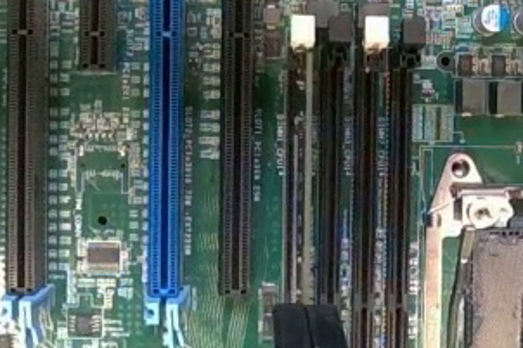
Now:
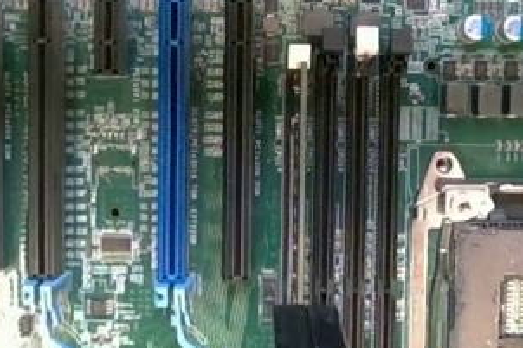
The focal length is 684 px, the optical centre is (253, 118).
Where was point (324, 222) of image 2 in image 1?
[330, 231]
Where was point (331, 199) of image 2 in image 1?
[338, 206]
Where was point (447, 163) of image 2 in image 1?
[463, 166]
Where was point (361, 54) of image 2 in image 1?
[370, 47]
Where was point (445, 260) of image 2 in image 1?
[465, 272]
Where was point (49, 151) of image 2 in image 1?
[30, 153]
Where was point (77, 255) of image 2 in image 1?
[60, 267]
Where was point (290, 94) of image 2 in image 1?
[293, 90]
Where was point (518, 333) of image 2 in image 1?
out of view
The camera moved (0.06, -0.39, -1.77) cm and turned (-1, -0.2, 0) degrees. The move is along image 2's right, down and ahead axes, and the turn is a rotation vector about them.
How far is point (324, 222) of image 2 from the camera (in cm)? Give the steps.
Same point in image 1: (330, 231)
Lens distortion: small
Corrected for the turn = (330, 231) rotated by (1, 0.2, 0) degrees = (332, 219)
Shift in x = 332 - 324 = 8 px, too small to triangulate
Estimated depth ≈ 22.2 cm
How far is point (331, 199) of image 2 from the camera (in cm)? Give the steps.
Same point in image 1: (338, 206)
Lens distortion: small
Corrected for the turn = (338, 206) rotated by (1, 0.2, 0) degrees = (340, 194)
Shift in x = 340 - 331 = 9 px, too small to triangulate
Estimated depth ≈ 22.2 cm
